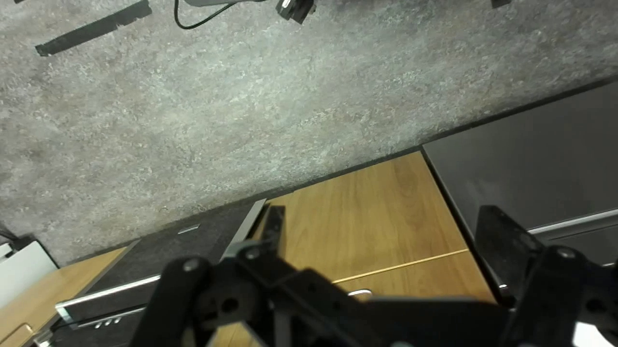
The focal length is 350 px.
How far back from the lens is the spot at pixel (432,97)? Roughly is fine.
About 4 ft
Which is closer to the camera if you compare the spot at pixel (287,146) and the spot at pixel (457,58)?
The spot at pixel (457,58)
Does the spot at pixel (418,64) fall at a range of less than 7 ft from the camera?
Yes
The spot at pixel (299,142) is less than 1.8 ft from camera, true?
No
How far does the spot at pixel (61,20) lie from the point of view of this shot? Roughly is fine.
About 4 ft
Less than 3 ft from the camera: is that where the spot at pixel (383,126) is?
No
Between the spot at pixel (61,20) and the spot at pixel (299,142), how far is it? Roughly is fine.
About 3 ft
